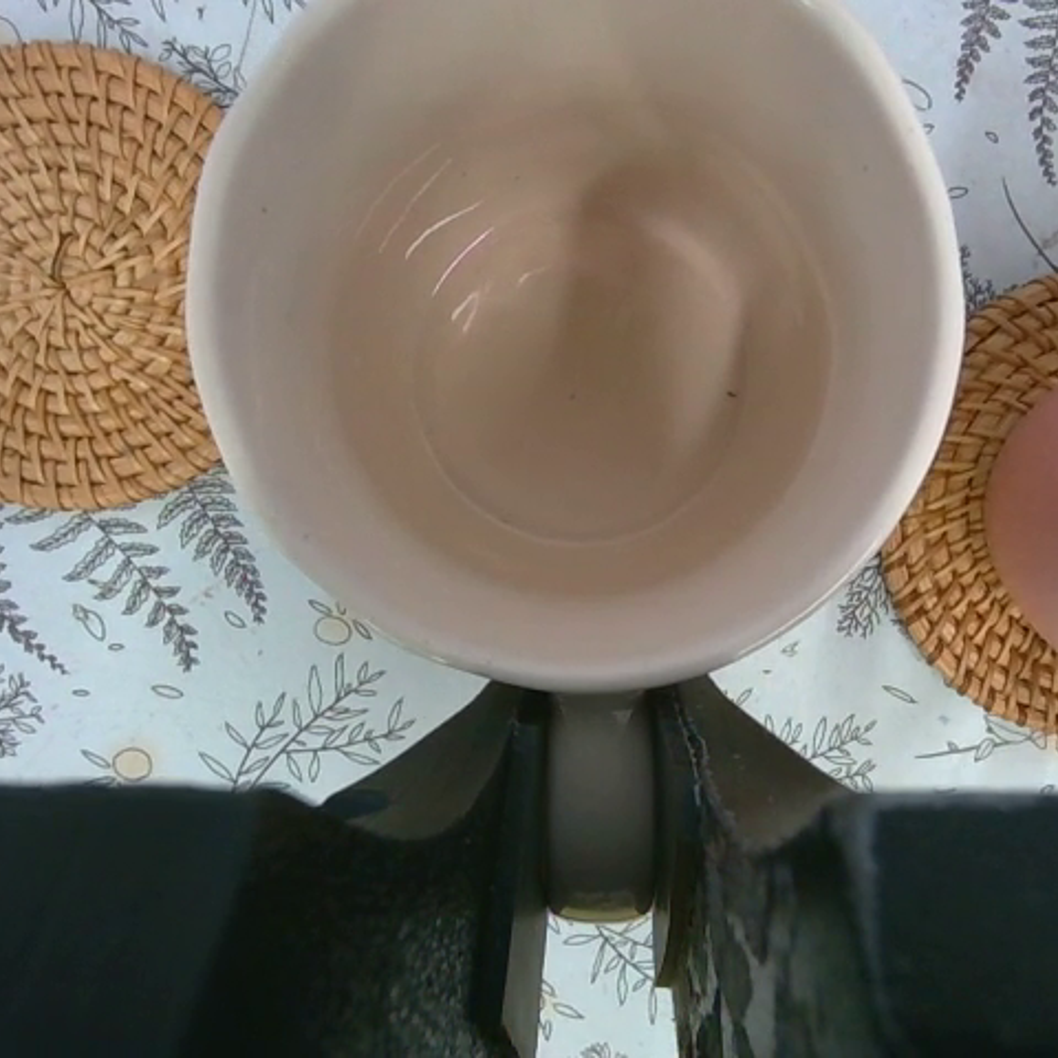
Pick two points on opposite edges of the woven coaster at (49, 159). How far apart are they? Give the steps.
Actual size ≈ 9.6 cm
Edges: (57, 45), (57, 508)
Apparent size = 508 − 45 = 463 px
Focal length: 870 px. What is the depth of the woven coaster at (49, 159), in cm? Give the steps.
Depth = focal length × actual size / apparent size = 870 × 9.6 / 463 = 18.0 cm
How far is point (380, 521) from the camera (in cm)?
11.5
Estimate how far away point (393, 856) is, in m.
0.043
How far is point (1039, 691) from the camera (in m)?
0.195
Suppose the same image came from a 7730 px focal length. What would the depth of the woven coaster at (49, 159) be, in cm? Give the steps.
Depth = focal length × actual size / apparent size = 7730 × 9.6 / 463 = 160.3 cm
